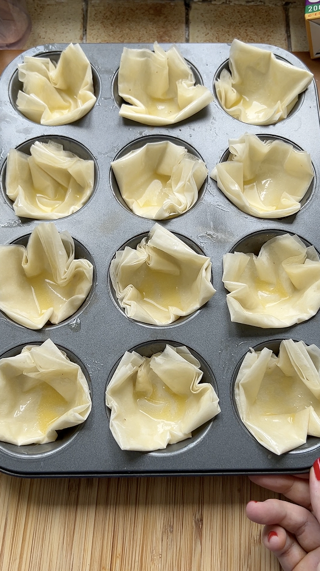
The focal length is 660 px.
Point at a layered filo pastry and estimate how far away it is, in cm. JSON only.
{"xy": [158, 399], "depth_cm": 45.7}
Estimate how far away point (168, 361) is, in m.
0.441
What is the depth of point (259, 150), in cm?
49.0
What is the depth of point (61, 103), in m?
0.531
